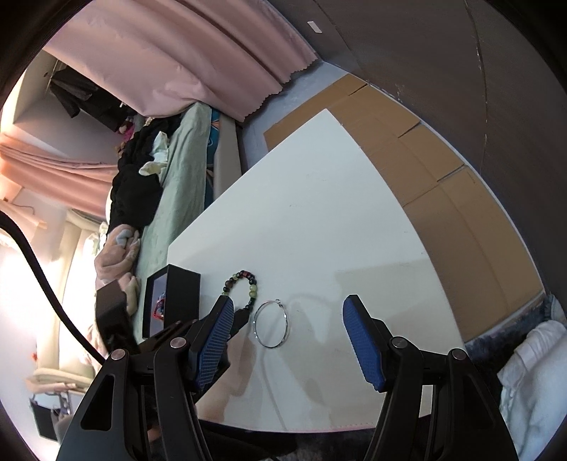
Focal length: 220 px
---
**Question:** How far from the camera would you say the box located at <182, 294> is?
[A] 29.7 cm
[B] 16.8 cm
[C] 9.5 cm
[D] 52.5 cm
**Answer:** A

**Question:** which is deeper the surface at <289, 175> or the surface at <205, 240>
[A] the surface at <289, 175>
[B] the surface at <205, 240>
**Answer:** B

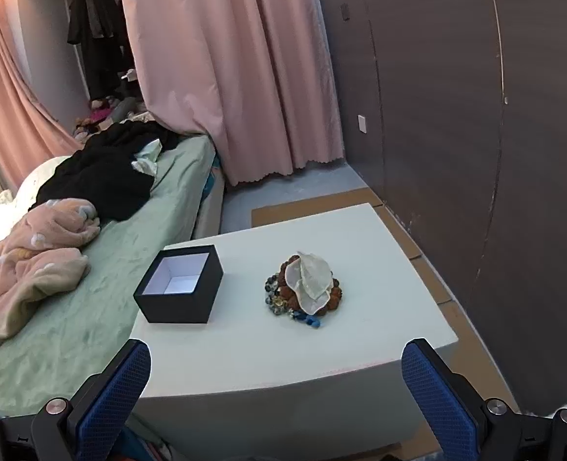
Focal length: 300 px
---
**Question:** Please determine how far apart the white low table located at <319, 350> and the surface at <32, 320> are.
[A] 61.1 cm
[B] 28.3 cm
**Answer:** A

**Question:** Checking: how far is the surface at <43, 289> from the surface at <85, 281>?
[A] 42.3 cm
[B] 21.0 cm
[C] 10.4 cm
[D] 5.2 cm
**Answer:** C

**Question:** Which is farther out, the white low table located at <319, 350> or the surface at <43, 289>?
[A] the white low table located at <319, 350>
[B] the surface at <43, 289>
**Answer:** B

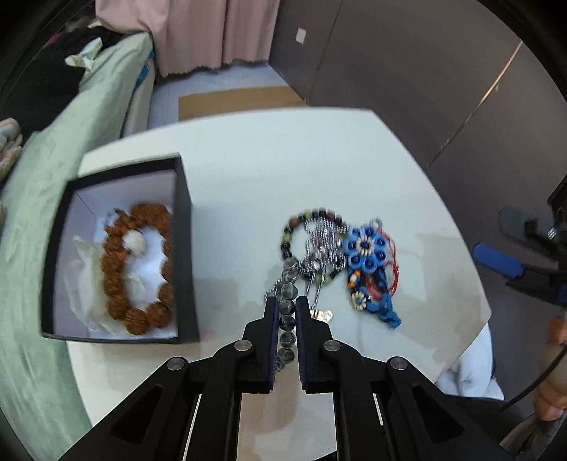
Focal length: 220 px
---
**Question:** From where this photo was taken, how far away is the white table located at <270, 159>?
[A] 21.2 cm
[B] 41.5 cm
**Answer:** A

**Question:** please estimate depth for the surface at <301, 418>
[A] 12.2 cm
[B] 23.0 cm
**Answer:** A

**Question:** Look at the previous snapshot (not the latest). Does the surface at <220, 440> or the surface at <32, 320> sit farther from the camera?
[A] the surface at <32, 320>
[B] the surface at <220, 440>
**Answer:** A

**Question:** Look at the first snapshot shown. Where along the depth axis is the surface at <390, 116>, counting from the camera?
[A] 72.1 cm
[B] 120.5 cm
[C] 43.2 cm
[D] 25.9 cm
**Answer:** A

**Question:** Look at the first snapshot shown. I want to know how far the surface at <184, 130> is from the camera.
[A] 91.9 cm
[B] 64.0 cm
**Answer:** A

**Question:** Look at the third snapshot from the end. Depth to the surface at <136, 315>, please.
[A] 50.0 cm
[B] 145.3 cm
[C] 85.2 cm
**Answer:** A

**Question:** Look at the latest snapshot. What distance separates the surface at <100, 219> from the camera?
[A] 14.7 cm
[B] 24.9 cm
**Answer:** A

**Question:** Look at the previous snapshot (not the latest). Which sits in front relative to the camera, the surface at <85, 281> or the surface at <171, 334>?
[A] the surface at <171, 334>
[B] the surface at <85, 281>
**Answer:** A

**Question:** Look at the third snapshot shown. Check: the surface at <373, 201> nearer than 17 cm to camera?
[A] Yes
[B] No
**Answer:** B

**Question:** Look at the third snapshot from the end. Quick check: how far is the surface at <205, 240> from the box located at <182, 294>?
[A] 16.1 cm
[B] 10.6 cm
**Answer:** B

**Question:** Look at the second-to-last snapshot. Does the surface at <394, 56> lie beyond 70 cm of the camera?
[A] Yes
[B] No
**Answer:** A

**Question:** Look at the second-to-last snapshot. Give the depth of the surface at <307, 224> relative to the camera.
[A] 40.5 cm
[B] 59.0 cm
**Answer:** B

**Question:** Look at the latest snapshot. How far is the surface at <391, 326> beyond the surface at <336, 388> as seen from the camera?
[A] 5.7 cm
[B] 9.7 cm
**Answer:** B

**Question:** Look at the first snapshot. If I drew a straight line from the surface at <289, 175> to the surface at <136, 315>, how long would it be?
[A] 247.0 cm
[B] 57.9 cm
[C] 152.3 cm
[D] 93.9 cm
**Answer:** B

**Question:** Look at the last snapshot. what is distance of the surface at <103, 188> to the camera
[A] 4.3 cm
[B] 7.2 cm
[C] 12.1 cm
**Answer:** C

